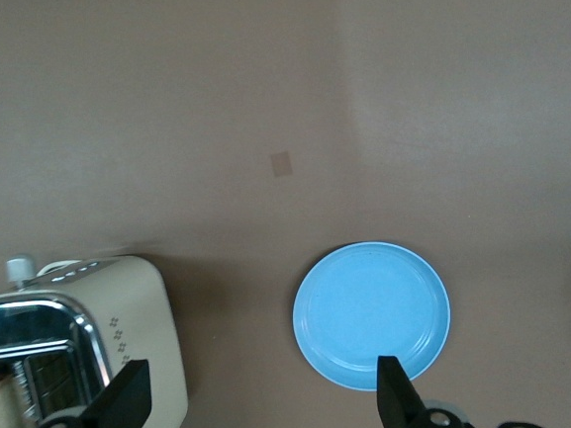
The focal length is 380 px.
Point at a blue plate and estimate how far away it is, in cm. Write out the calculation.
Pixel: (372, 300)
Endpoints: (296, 337), (445, 292)
Size in the image = √((445 − 296)² + (337 − 292)²) = 156 px
Physical size ≈ 19.8 cm
Distance from the camera = focal length × physical size / size in the image = 380 × 19.8 / 156 = 48.2 cm
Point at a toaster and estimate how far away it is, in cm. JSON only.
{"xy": [51, 341], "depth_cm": 33.3}
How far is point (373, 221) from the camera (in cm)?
49.3
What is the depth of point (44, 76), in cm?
48.4
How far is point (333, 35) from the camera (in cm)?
46.5
